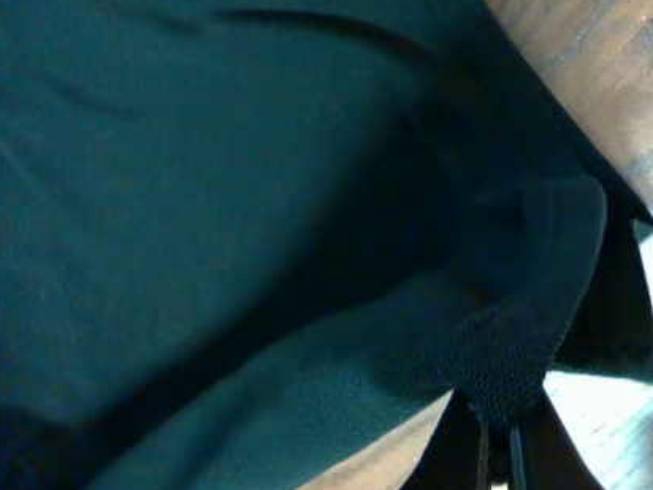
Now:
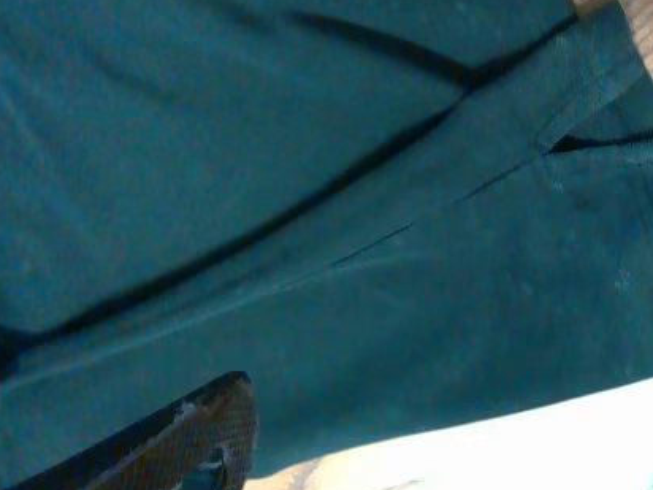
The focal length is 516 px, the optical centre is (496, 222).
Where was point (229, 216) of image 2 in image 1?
[199, 210]
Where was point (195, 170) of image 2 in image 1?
[163, 174]
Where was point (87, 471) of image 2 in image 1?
on the gripper
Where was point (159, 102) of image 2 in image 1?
[122, 119]
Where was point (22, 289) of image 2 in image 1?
[40, 317]
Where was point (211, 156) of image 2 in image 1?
[174, 158]
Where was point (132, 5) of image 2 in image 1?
[84, 37]
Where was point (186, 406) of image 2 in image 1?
on the gripper
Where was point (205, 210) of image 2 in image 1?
[178, 209]
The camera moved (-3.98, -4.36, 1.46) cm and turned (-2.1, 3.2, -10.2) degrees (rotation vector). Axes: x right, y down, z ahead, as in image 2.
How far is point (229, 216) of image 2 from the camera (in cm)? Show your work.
In image 1: (199, 210)
Lens distortion: small
With the camera's turn undone = (199, 210) rotated by (2.1, -3.2, 10.2) degrees = (167, 133)
Parallax in y = 133 - 216 = -83 px
Pixels from centre = 133 - 222 = -89 px
Depth = (focal length * move down - pixels from centre * move ahead) / parallax = (516 * (-4.36) - (-89) * 1.46) / (-83) = (-2249.76 - (-129.94)) / (-83) = -2119.82 / (-83) = 25.5 cm
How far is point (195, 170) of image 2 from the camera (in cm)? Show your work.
In image 1: (163, 174)
Lens distortion: small
With the camera's turn undone = (163, 174) rotated by (2.1, -3.2, 10.2) degrees = (135, 89)
Parallax in y = 89 - 170 = -81 px
Pixels from centre = 89 - 222 = -133 px
Depth = (focal length * move down - pixels from centre * move ahead) / parallax = (516 * (-4.36) - (-133) * 1.46) / (-81) = (-2249.76 - (-194.18)) / (-81) = -2055.58 / (-81) = 25.4 cm
